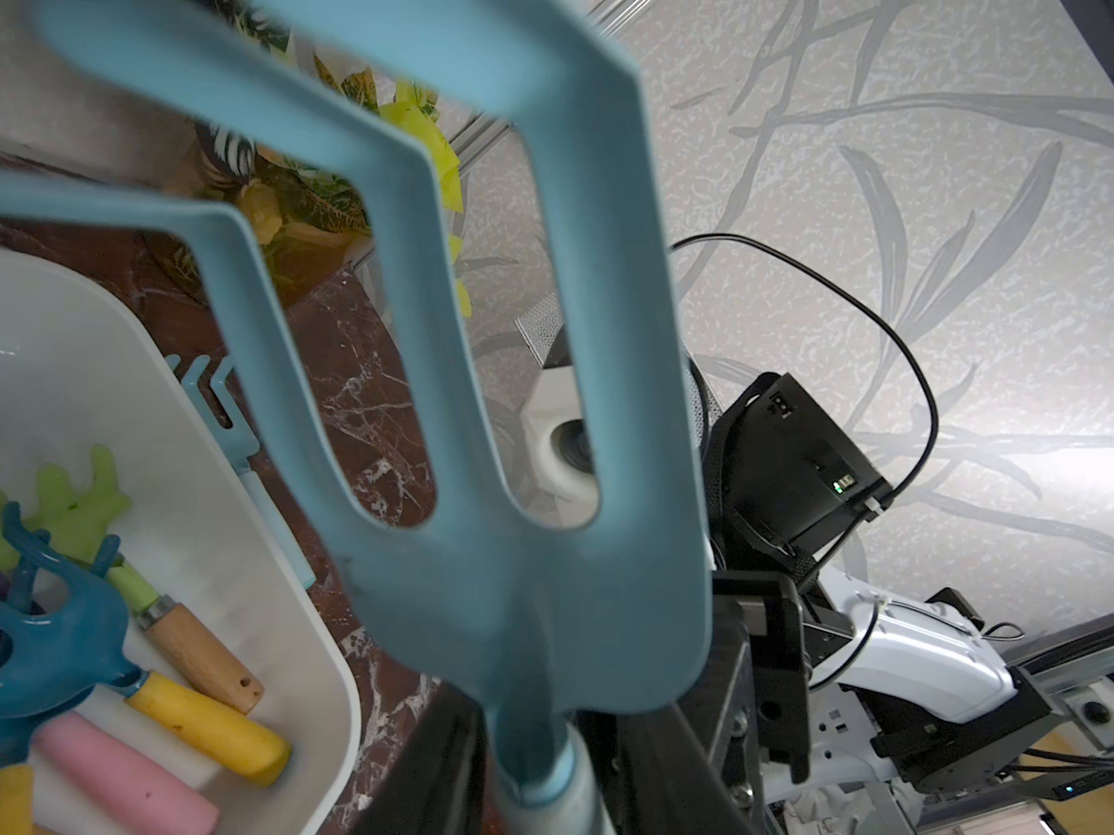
the yellow handle @ (245, 746) length: 9.7 centimeters
measured depth of the yellow handle @ (245, 746): 28.5 centimeters
